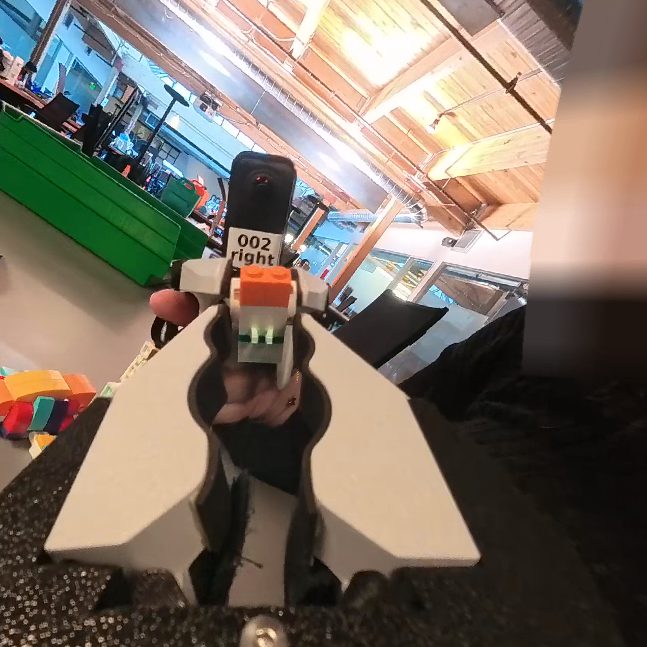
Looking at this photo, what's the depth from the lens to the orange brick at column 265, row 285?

I'd say 12.7 centimeters.

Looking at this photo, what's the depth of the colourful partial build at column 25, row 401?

I'd say 17.2 centimeters.

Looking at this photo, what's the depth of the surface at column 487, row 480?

I'd say 7.9 centimeters.

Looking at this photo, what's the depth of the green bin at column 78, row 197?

I'd say 52.0 centimeters.

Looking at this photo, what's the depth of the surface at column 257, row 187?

I'd say 28.5 centimeters.

